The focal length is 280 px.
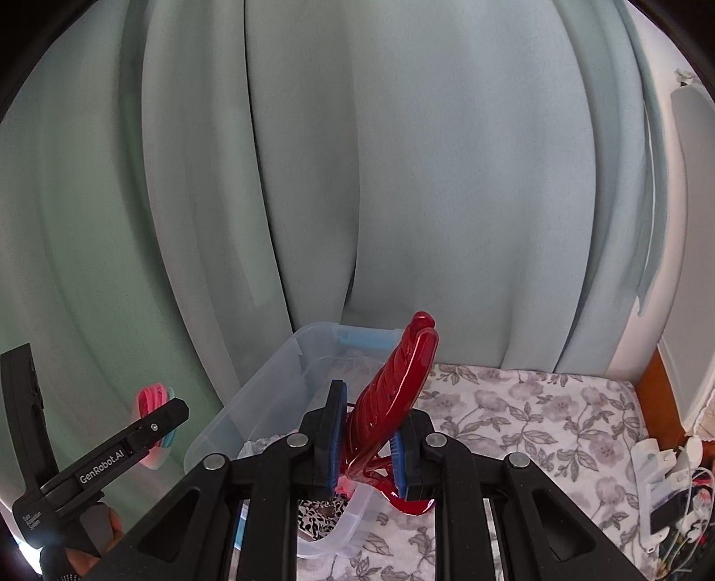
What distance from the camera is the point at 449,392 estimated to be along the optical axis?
46.4 centimetres

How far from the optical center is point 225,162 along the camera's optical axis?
0.279m

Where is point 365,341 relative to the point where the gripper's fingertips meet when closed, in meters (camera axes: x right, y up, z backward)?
(0.004, -0.002, -0.275)

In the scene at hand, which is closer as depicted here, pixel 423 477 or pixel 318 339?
pixel 423 477

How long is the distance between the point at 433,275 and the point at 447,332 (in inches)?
4.71

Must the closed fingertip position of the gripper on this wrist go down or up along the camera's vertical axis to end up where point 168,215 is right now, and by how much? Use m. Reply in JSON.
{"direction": "up", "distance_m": 0.147}

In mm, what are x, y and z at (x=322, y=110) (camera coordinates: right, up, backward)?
(-53, 280, -295)

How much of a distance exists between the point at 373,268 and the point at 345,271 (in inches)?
2.08

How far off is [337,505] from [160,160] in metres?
0.406

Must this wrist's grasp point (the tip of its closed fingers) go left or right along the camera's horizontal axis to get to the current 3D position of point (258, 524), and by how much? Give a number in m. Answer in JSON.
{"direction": "left", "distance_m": 0.023}

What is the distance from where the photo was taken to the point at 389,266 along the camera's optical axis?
15.64 inches

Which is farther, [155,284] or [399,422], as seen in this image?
[155,284]

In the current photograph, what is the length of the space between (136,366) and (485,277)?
530 mm

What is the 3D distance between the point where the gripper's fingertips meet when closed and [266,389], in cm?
27.2

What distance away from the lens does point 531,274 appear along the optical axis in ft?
1.067

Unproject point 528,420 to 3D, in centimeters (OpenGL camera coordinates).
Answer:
(27.4, -17.3, -36.5)

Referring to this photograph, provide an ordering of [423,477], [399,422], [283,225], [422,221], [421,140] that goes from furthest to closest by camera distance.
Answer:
1. [283,225]
2. [422,221]
3. [421,140]
4. [399,422]
5. [423,477]

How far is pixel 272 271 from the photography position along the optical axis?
0.392 metres

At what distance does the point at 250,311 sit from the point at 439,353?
340 mm

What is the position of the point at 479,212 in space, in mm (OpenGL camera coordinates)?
(154, 135, -318)

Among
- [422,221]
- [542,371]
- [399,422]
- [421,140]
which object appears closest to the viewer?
[399,422]

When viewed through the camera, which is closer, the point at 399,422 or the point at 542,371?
the point at 399,422

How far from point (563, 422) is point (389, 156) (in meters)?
0.480

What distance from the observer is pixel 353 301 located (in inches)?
18.80

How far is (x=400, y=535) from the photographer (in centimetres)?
26.4

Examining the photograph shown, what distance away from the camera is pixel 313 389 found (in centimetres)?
48.1

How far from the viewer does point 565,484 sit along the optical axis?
25.0 centimetres
